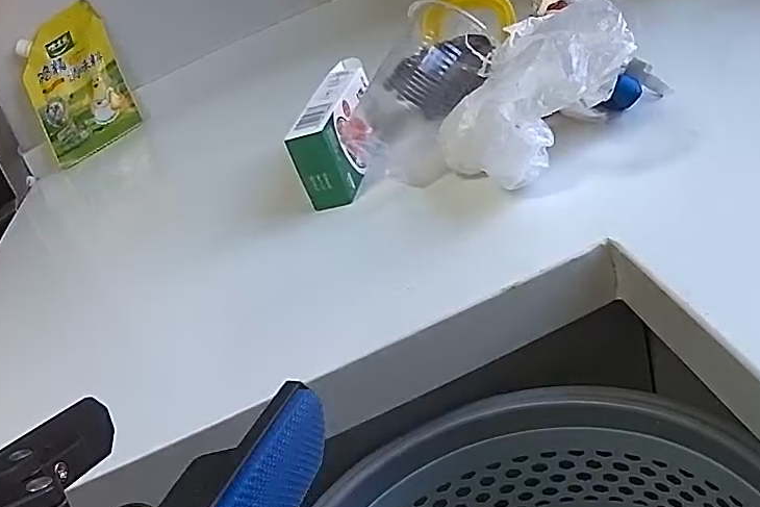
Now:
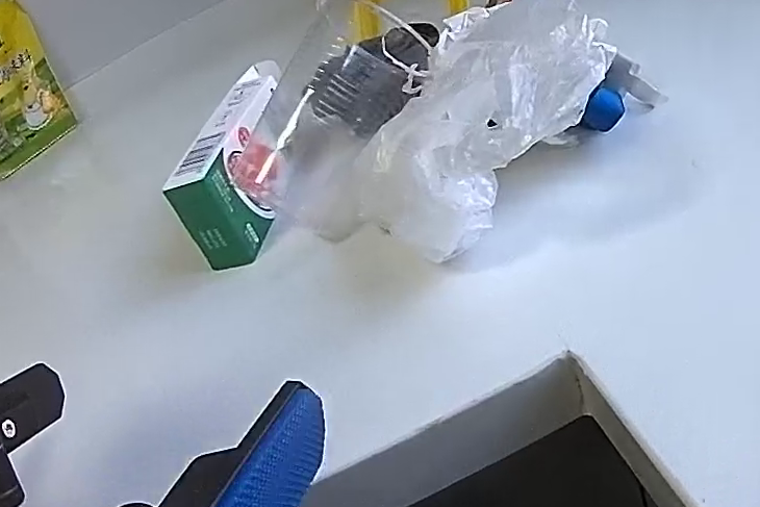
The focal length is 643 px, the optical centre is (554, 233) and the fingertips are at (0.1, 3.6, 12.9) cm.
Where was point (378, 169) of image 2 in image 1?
[464, 125]
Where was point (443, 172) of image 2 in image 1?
[521, 116]
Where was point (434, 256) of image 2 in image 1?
[508, 183]
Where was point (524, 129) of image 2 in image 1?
[582, 82]
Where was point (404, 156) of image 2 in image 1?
[487, 112]
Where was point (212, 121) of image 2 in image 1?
[317, 96]
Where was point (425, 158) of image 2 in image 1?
[506, 108]
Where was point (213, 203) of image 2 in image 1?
[327, 151]
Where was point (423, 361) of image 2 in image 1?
[501, 249]
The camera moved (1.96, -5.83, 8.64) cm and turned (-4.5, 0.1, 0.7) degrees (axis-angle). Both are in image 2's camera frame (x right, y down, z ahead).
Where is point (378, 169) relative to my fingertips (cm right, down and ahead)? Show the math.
Same point in image 1: (464, 125)
Lens distortion: small
Corrected for the turn = (464, 125) rotated by (4.5, -0.1, -0.7) degrees = (460, 73)
Parallax in y = 73 - 169 = -96 px
Pixels from centre = 73 - 233 = -160 px
Depth = (focal length * move down - pixels from centre * move ahead) / parallax = (643 * (-5.83) - (-160) * 8.64) / (-96) = (-3748.69 - (-1382.4)) / (-96) = -2366.29 / (-96) = 24.6 cm
Right of the camera ≈ -7.0 cm
Down from the camera ≈ -2.5 cm
From the fingertips = (right, down, depth) - fingertips = (-7.0, -2.5, 24.6) - (0.1, 3.6, 12.9) = (-7.1, -6.1, 11.7) cm
Between the fingers? no
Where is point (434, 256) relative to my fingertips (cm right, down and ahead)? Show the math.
Same point in image 1: (508, 183)
Lens distortion: small
Corrected for the turn = (508, 183) rotated by (4.5, -0.1, -0.7) degrees = (506, 132)
Parallax in y = 132 - 256 = -124 px
Pixels from centre = 132 - 233 = -101 px
Depth = (focal length * move down - pixels from centre * move ahead) / parallax = (643 * (-5.83) - (-101) * 8.64) / (-124) = (-3748.69 - (-872.64)) / (-124) = -2876.05 / (-124) = 23.2 cm
Right of the camera = (x - centre x) * depth / focal length = (434 - 554) * 23.2 / 643 = -4.3 cm
Down from the camera = (y - centre y) * depth / focal length = (256 - 233) * 23.2 / 643 = 0.8 cm
From the fingertips = (right, down, depth) - fingertips = (-4.3, 0.8, 23.2) - (0.1, 3.6, 12.9) = (-4.4, -2.8, 10.3) cm
Between the fingers? no
